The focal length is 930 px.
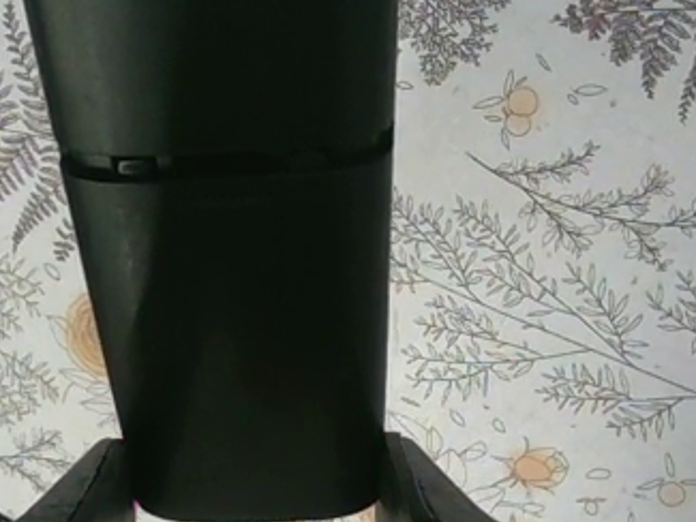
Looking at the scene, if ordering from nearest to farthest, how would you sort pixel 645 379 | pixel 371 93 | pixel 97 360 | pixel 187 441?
pixel 371 93 → pixel 187 441 → pixel 645 379 → pixel 97 360

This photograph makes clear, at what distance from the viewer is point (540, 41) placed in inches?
12.67

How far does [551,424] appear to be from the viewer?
34.7cm

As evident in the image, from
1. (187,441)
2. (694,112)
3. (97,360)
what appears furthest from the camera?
(97,360)

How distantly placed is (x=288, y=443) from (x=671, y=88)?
228mm

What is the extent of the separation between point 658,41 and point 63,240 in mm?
239

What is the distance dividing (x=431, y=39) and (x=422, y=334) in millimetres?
106

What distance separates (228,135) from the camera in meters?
0.107

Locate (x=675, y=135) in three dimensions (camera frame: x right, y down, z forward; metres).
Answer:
(0.106, -0.040, 0.317)

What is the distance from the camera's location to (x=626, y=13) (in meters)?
0.314

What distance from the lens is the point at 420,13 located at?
1.083ft

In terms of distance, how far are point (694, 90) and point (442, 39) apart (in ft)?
0.274

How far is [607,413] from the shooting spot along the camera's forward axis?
34.1 cm

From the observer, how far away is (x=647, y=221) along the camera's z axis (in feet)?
1.063

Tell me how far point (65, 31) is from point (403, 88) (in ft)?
0.802

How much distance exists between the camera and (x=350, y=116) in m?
0.108

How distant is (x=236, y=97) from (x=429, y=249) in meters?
0.245

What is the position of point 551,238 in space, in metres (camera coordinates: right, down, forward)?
(0.070, -0.007, 0.334)

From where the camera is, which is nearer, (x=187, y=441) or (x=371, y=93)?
(x=371, y=93)

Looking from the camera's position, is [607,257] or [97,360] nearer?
[607,257]

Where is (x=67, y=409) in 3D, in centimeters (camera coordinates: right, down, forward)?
(-12.6, 6.7, 40.3)

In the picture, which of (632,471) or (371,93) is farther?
(632,471)

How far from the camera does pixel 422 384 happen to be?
1.170ft
